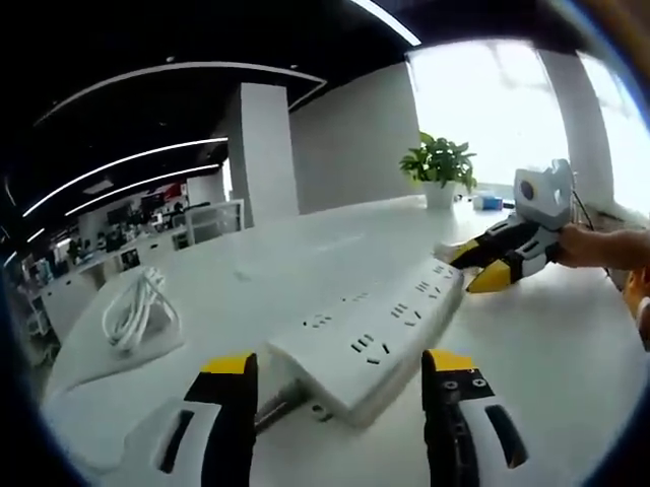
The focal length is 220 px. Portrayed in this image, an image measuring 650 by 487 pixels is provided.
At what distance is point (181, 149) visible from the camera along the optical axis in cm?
358.3

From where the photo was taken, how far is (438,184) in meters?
0.806

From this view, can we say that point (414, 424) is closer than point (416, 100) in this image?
Yes

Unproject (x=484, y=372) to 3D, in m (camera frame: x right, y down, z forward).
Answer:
(0.106, 0.083, 0.109)

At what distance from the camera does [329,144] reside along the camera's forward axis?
294.7 centimetres

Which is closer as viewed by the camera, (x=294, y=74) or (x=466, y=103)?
(x=466, y=103)

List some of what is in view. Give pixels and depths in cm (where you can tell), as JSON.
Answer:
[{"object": "coiled white charger cable", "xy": [137, 309]}, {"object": "potted plant", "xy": [439, 162], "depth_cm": 78.4}, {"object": "white pillar", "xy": [259, 152], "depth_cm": 236.8}, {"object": "long white power strip", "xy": [378, 330], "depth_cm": 14.1}, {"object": "white desk", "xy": [548, 355]}]

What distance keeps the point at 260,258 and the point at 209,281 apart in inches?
5.08

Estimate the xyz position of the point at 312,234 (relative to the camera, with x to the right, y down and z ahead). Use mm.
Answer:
(-64, -60, 592)

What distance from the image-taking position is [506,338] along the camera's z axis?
0.132m

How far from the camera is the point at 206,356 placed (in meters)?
0.158

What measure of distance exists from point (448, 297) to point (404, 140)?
98.86 inches

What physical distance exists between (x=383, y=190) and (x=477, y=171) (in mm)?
1211

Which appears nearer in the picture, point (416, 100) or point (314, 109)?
point (416, 100)

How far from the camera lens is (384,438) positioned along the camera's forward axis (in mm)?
84

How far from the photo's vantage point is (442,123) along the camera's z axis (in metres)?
1.797

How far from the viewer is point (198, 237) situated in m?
1.230

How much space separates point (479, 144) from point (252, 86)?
2819mm
